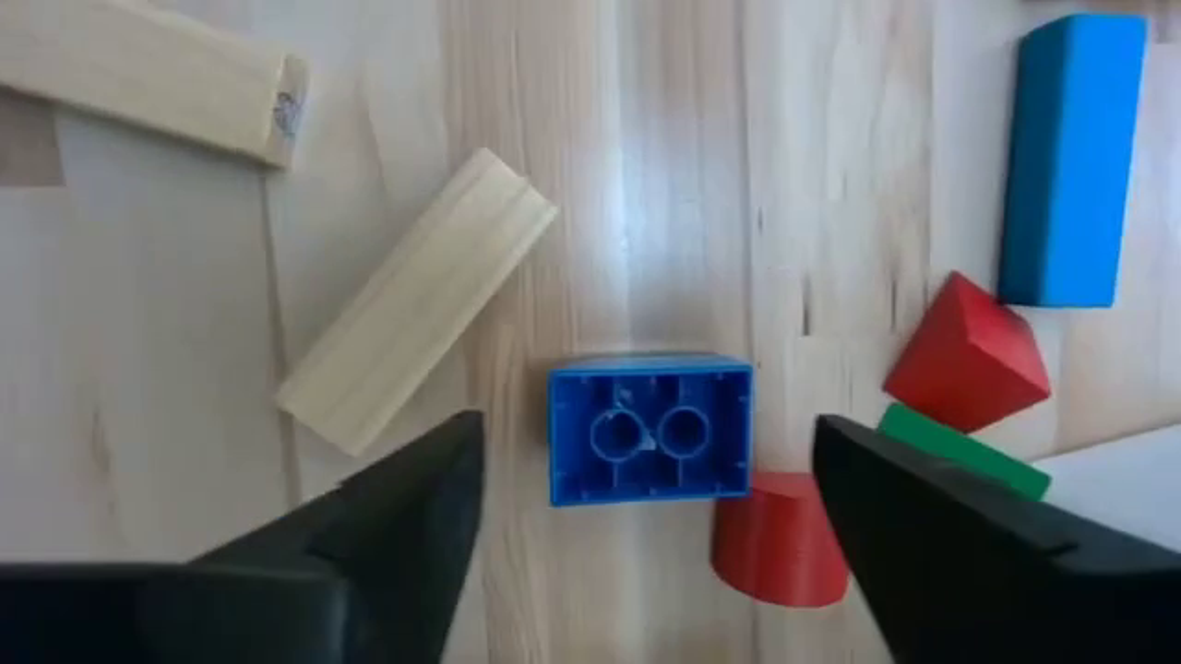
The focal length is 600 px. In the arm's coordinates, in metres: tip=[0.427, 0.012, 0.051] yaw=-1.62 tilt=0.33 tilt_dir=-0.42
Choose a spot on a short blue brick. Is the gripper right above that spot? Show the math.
Short blue brick: at (650, 428)
Going straight down, the gripper lands at: (628, 408)
Offset right in the picture ≈ 0.005 m
Offset up in the picture ≈ -0.005 m
Picture right, in the arm's axes = (cos(yaw), sin(yaw)) = (cos(-1.62), sin(-1.62)) = (-0.049, -0.999)
Picture up, in the arm's axes = (-sin(yaw), cos(yaw)) = (0.999, -0.049)
Move = offset right * picture right + offset up * picture up = 0.005 * (-0.049, -0.999) + (-0.005) * (0.999, -0.049) = (-0.005, -0.005) m
New position = tip + move = (0.427, 0.012) + (-0.005, -0.005) = (0.422, 0.007) m
Distance to move = sqrt((-0.005)^2 + (-0.005)^2) = 0.007 m
Lined up (within 0.02 m)? 0.007 < 0.02, so yes
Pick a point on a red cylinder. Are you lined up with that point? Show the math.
Red cylinder: at (779, 537)
Going straight down, the gripper lands at: (628, 408)
Offset right in the picture ≈ 0.040 m
Offset up in the picture ≈ -0.034 m
Picture right, in the arm's axes = (cos(yaw), sin(yaw)) = (cos(-1.62), sin(-1.62)) = (-0.049, -0.999)
Picture up, in the arm's axes = (-sin(yaw), cos(yaw)) = (0.999, -0.049)
Move = offset right * picture right + offset up * picture up = 0.040 * (-0.049, -0.999) + (-0.034) * (0.999, -0.049) = (-0.036, -0.038) m
New position = tip + move = (0.427, 0.012) + (-0.036, -0.038) = (0.391, -0.026) m
Distance to move = sqrt((-0.036)^2 + (-0.038)^2) = 0.052 m
Lined up (within 0.02 m)? 0.052 >= 0.02, so no
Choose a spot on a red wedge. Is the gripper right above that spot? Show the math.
Red wedge: at (964, 356)
Going straight down, the gripper lands at: (628, 408)
Offset right in the picture ≈ 0.090 m
Offset up in the picture ≈ 0.011 m
Picture right, in the arm's axes = (cos(yaw), sin(yaw)) = (cos(-1.62), sin(-1.62)) = (-0.049, -0.999)
Picture up, in the arm's axes = (-sin(yaw), cos(yaw)) = (0.999, -0.049)
Move = offset right * picture right + offset up * picture up = 0.090 * (-0.049, -0.999) + 0.011 * (0.999, -0.049) = (0.007, -0.090) m
New position = tip + move = (0.427, 0.012) + (0.007, -0.090) = (0.434, -0.078) m
Distance to move = sqrt(0.007^2 + (-0.090)^2) = 0.090 m
Lined up (within 0.02 m)? 0.090 >= 0.02, so no
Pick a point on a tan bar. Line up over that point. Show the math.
Tan bar: at (414, 301)
Going straight down, the gripper lands at: (628, 408)
Offset right in the picture ≈ -0.049 m
Offset up in the picture ≈ 0.025 m
Picture right, in the arm's axes = (cos(yaw), sin(yaw)) = (cos(-1.62), sin(-1.62)) = (-0.049, -0.999)
Picture up, in the arm's axes = (-sin(yaw), cos(yaw)) = (0.999, -0.049)
Move = offset right * picture right + offset up * picture up = -0.049 * (-0.049, -0.999) + 0.025 * (0.999, -0.049) = (0.027, 0.048) m
New position = tip + move = (0.427, 0.012) + (0.027, 0.048) = (0.454, 0.060) m
Distance to move = sqrt(0.027^2 + 0.048^2) = 0.055 m
Lined up to begin with (within 0.02 m)? 0.055 >= 0.02, so no
